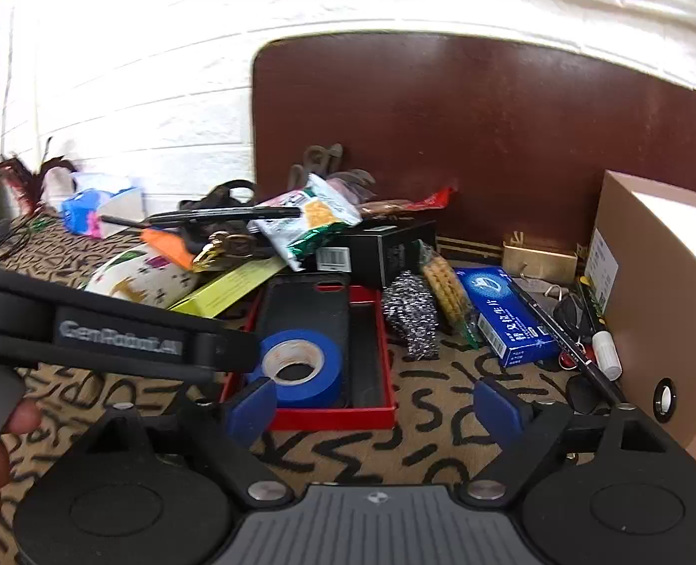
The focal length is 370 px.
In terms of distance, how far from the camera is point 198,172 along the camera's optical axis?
0.49 meters

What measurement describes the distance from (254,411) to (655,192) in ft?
1.28

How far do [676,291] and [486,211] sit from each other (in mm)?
237

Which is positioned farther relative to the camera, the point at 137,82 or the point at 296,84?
the point at 137,82

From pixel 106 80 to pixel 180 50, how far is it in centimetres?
19.2

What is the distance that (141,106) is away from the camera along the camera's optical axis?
47.4cm

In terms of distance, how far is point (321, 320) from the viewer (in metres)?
0.27

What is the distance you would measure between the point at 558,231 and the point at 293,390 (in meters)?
0.31

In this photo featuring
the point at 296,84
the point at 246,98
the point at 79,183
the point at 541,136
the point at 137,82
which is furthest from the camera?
the point at 79,183

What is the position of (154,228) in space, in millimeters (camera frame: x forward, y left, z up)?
(282, 164, 46)

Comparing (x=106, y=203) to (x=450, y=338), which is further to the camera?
(x=106, y=203)

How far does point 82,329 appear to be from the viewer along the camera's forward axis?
0.254 ft

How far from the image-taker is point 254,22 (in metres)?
0.37

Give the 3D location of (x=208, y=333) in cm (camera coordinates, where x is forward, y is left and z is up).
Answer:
(11.8, 4.7, -1.7)

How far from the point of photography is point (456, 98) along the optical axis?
0.33m

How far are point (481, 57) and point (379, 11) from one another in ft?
0.41

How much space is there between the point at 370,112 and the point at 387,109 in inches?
0.75

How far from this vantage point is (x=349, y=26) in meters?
0.34

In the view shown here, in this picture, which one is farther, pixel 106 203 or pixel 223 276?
pixel 106 203

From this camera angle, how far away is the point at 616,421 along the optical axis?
70mm

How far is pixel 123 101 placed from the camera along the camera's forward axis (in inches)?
18.89

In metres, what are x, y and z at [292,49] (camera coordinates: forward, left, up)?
(0.365, 0.068, 0.267)

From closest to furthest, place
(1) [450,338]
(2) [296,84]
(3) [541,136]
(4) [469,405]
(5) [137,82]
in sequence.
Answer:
(4) [469,405] < (1) [450,338] < (3) [541,136] < (2) [296,84] < (5) [137,82]
